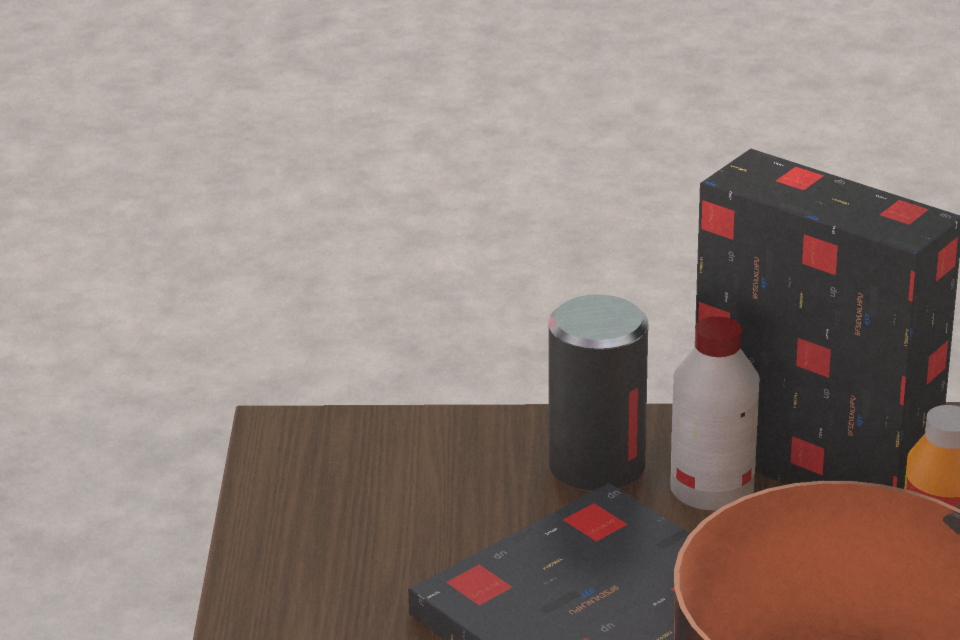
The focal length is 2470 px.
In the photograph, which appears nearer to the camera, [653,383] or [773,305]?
[773,305]

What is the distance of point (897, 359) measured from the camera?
5.140ft

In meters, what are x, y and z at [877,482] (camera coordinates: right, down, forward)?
(0.261, 0.107, 1.621)

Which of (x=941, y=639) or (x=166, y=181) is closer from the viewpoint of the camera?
(x=941, y=639)

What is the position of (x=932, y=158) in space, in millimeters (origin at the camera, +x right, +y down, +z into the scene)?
(710, -254, 3879)

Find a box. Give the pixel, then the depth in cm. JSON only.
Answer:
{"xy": [830, 313], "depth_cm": 158.5}

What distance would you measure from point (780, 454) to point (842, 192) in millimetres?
190

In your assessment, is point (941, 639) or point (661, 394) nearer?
point (941, 639)

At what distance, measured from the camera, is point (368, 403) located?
10.846 ft

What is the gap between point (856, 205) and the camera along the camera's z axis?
1576mm

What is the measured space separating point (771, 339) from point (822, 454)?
0.09m

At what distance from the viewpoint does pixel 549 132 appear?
3978mm

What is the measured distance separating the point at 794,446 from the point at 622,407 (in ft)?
0.40

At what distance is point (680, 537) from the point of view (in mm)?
1589

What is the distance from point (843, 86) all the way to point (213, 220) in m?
1.09

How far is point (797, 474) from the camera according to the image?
1.66 m

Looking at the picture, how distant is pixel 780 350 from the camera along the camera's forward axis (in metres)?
1.62

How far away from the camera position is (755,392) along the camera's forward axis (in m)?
1.62
